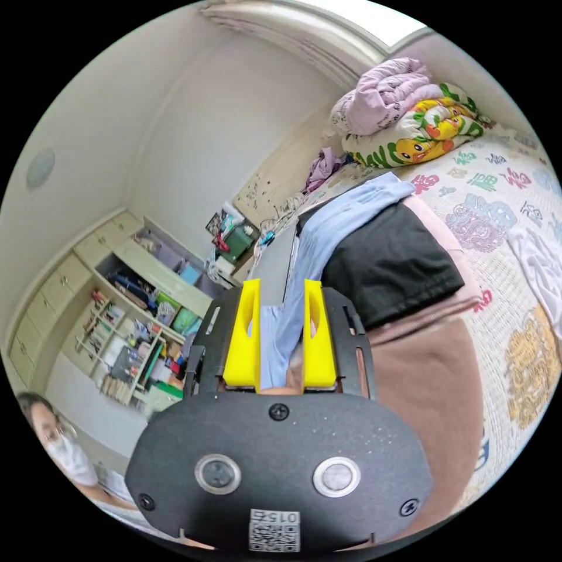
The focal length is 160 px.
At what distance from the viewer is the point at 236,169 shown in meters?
1.843

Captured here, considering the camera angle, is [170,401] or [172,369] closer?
[170,401]

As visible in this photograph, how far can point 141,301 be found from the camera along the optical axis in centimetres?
193.8

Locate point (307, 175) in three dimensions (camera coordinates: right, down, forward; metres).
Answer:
(0.324, -1.297, 1.715)

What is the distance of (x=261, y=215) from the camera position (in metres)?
2.118

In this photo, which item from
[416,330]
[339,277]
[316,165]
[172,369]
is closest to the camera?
[416,330]

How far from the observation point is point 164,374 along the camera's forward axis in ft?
6.270

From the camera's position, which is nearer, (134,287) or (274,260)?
(274,260)

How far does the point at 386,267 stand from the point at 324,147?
6.628 feet

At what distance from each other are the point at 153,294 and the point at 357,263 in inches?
116.61

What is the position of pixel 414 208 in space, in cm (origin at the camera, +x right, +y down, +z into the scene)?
(26.7, -15.1, 24.4)

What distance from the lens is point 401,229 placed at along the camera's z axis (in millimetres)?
230

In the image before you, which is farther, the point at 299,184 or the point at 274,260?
the point at 299,184

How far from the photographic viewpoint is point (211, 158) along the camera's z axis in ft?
5.724

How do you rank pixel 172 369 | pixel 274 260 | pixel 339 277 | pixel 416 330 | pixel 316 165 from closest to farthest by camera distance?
pixel 416 330 → pixel 339 277 → pixel 274 260 → pixel 316 165 → pixel 172 369

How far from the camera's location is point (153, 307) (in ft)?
6.918

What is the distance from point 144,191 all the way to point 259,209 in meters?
2.188

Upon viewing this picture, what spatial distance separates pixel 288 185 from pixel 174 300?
2391 mm

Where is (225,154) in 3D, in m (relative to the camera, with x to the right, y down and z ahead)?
(-0.731, -1.706, 1.710)

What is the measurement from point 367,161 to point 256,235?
1674 mm

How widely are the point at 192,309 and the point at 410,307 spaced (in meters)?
2.852

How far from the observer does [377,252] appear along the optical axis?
239mm

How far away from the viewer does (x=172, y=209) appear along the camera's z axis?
88.84 inches
